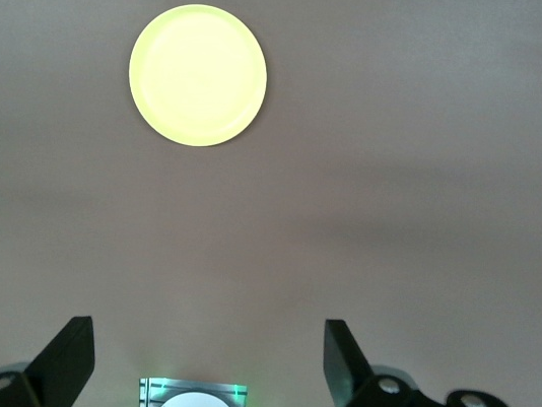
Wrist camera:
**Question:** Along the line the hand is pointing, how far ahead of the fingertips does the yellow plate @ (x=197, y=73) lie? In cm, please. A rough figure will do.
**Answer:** 40 cm

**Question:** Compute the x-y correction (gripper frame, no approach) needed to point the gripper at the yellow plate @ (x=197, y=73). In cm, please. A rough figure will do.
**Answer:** left 4 cm / up 17 cm

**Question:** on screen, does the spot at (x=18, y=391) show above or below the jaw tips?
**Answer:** below

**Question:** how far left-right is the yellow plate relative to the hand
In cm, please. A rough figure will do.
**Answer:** left 4 cm

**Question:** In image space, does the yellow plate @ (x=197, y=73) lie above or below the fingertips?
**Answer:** above

